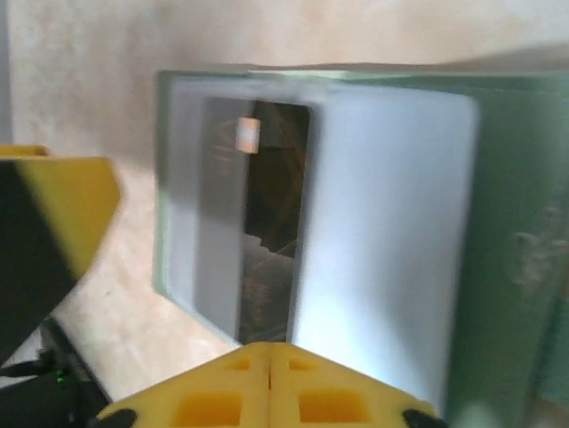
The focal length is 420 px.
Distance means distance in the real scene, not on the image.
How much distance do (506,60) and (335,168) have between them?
45 millimetres

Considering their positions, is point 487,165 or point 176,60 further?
point 176,60

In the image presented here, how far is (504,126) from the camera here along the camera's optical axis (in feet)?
0.28

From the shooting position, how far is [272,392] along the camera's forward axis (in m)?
0.07

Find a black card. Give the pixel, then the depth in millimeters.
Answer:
(269,212), 132 millimeters

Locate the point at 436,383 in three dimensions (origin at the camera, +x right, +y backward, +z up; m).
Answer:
(0.035, -0.098, -0.039)

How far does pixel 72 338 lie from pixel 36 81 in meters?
0.24

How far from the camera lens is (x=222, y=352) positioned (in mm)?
179

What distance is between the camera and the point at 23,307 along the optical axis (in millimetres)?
103

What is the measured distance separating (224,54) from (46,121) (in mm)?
277

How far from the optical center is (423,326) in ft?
0.32

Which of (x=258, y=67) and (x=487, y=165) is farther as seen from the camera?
(x=258, y=67)

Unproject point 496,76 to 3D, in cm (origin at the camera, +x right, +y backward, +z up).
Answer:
(4.4, -8.7, 2.8)

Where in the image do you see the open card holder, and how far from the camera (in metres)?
(503,212), 0.086 metres

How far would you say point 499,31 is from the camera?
8.7 cm

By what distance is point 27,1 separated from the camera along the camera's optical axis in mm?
377

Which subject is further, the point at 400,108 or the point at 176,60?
the point at 176,60

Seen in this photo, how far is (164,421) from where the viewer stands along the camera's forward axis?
0.06 metres
